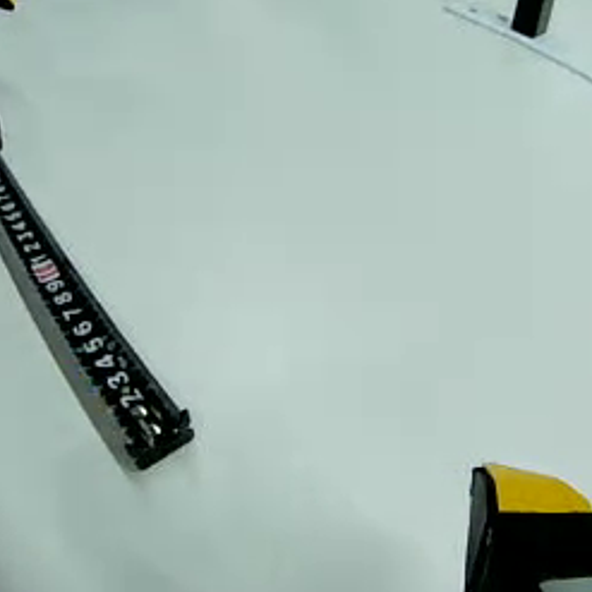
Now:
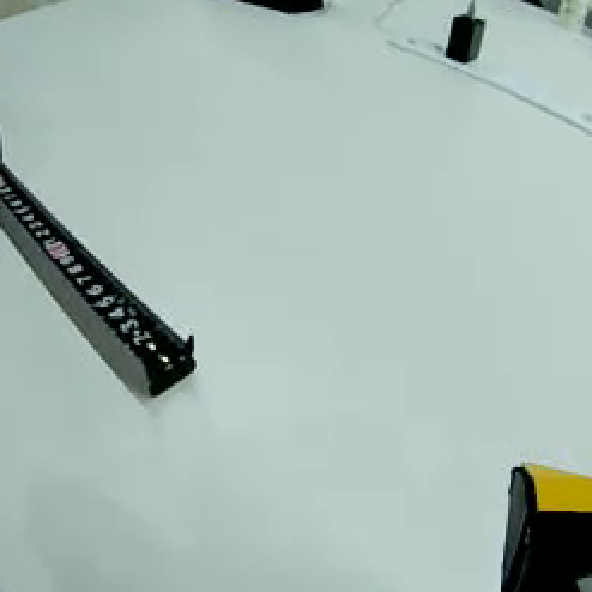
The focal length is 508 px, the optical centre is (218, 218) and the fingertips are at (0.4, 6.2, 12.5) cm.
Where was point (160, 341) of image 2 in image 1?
[152, 405]
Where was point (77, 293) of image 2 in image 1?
[62, 332]
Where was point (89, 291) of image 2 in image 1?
[76, 329]
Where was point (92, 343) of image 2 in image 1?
[75, 391]
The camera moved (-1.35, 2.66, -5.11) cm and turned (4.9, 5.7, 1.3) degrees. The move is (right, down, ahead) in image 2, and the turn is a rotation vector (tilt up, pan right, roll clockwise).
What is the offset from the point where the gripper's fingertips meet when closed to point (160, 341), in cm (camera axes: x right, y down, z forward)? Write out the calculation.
In image 1: (152, 405)
Lens distortion: small
Without the rotation = (152, 405) rotated by (-4.9, -5.7, -1.3) degrees = (101, 462)
Shift in y = 462 − 341 = 121 px
Pixels from centre = 462 − 218 = 244 px
Depth = (focal length × move down − pixels from centre × move ahead) ÷ shift = (508 × 2.66 − 244 × (-5.11)) ÷ 121 = (1351.28 − (-1246.84)) ÷ 121 = 2598.12 ÷ 121 = 21.5 cm
Right of the camera ≈ -2.5 cm
Down from the camera ≈ 5.4 cm
From the fingertips = (right, down, depth) − fingertips = (-2.5, 5.4, 21.5) − (0.4, 6.2, 12.5) = (-2.9, -0.8, 9.0) cm
Would closing now pinch that exact spot? no
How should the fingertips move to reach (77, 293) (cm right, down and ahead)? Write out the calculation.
In image 1: (62, 332)
Lens distortion: small
Without the rotation = (62, 332) rotated by (-4.9, -5.7, -1.3) degrees = (3, 388)
Shift in y = 388 − 293 = 95 px
Pixels from centre = 388 − 218 = 170 px
Depth = (focal length × move down − pixels from centre × move ahead) ÷ shift = (508 × 2.66 − 170 × (-5.11)) ÷ 95 = (1351.28 − (-868.7)) ÷ 95 = 2219.98 ÷ 95 = 23.4 cm
Right of the camera ≈ -6.7 cm
Down from the camera ≈ 3.6 cm
From the fingertips = (right, down, depth) − fingertips = (-6.7, 3.6, 23.4) − (0.4, 6.2, 12.5) = (-7.1, -2.6, 10.9) cm
Would closing now pinch that exact spot? no
